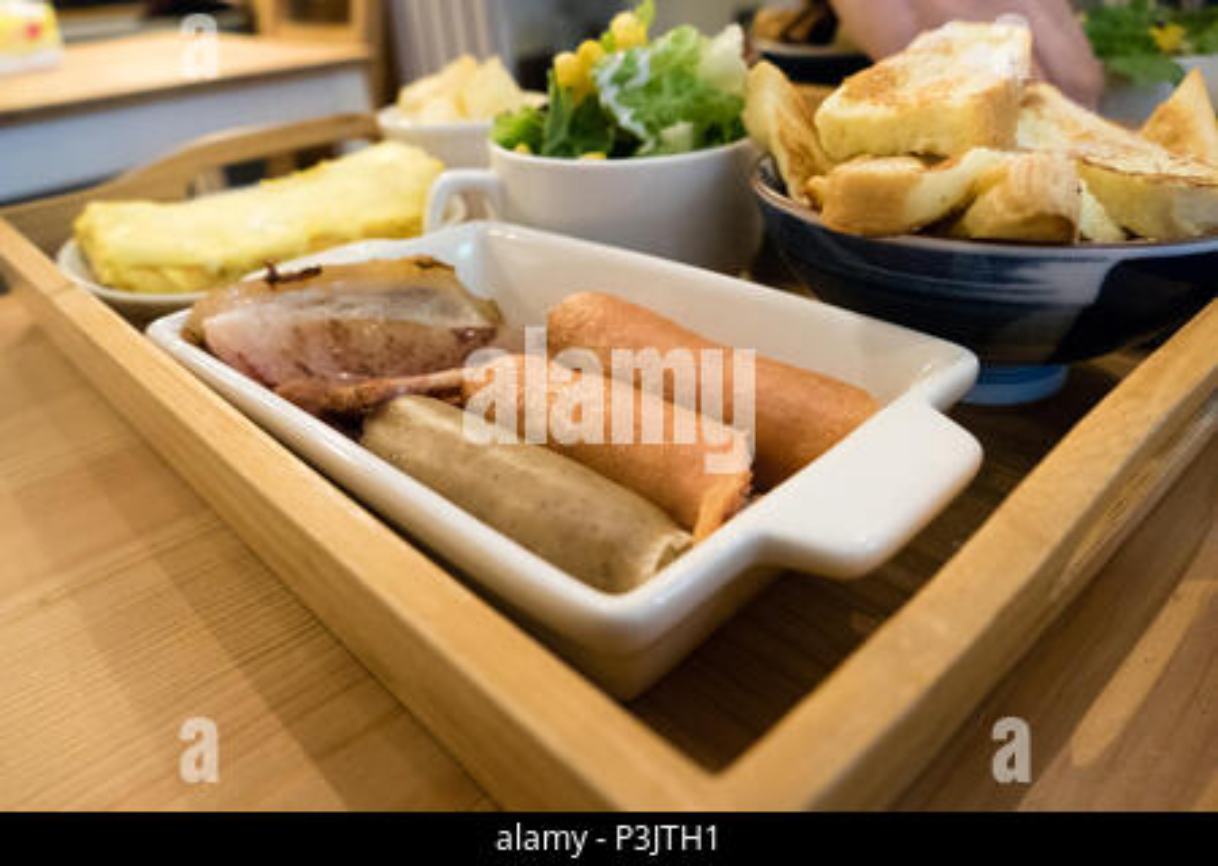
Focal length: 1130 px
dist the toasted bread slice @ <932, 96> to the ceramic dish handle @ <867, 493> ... 0.125 m.
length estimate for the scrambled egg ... 0.122 m.
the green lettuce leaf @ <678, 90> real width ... 0.046 m.
